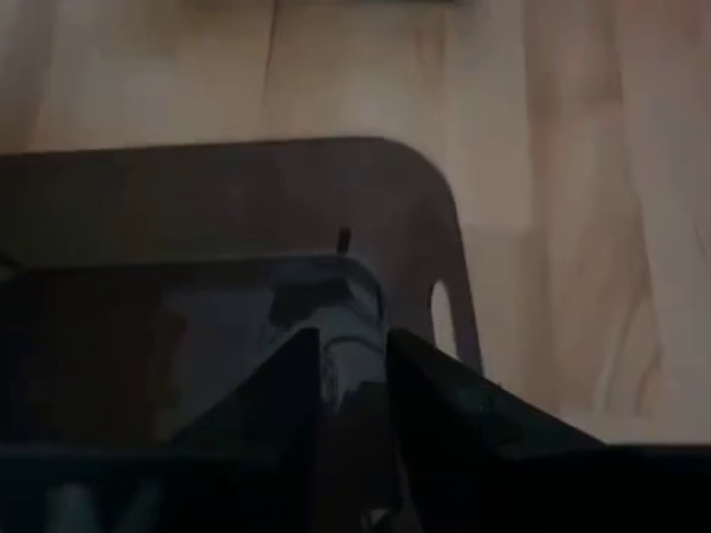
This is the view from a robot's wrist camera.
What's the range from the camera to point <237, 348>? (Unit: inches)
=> 8.0 inches, roughly.
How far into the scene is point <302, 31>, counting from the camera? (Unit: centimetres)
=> Approximately 25.4 centimetres.
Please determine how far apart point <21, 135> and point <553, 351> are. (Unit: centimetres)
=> About 26.8 centimetres.
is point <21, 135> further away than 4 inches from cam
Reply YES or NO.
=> YES
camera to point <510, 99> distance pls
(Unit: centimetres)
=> 25.4 centimetres from the camera.
